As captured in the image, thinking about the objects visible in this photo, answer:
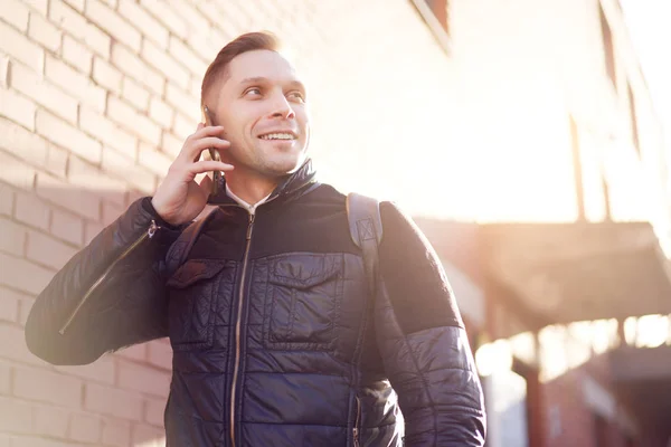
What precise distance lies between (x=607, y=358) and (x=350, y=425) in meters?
17.1

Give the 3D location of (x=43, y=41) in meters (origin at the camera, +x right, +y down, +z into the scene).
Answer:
(-1.10, -0.68, 3.02)

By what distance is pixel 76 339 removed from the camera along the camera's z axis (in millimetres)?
2426

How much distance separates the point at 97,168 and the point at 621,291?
800 cm

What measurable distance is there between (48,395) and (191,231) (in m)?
0.83

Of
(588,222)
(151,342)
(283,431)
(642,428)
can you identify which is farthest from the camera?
(642,428)

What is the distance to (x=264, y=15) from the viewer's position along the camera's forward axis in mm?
4730

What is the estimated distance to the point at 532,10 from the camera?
12.5 metres

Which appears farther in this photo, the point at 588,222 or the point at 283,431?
the point at 588,222

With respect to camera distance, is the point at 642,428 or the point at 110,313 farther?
the point at 642,428

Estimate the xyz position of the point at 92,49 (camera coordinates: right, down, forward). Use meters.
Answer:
(-1.00, -0.71, 3.29)

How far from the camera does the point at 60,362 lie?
2.49m

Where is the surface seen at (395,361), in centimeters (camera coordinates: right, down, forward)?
(16, 38, 221)

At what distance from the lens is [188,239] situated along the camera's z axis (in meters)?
2.61

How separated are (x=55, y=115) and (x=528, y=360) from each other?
8.33m

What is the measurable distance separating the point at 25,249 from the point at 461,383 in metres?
1.62

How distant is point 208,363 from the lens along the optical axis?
229cm

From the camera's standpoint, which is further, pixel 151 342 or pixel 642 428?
pixel 642 428

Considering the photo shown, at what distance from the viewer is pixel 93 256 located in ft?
7.67

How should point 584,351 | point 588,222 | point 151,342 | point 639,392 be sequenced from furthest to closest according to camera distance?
point 639,392, point 584,351, point 588,222, point 151,342

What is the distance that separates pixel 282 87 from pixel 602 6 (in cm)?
1870

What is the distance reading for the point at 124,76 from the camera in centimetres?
347

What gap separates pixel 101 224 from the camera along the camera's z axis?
324 cm
